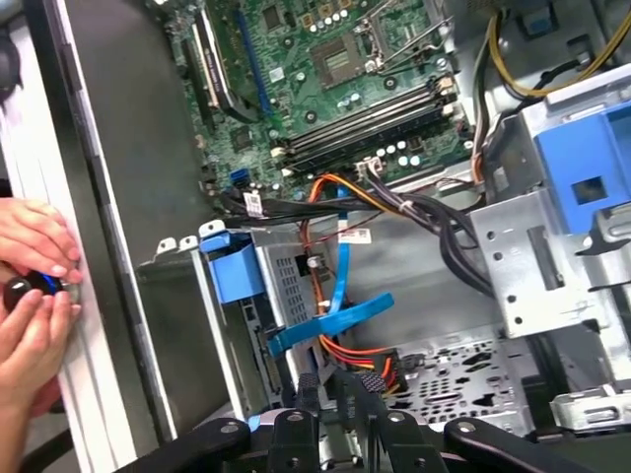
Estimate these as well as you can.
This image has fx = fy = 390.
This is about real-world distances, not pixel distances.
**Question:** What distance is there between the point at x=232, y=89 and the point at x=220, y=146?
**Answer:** 3.4 inches.

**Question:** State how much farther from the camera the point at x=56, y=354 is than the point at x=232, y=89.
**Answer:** 5.6 inches.

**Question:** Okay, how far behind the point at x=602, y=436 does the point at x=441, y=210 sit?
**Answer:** 4.1 inches.

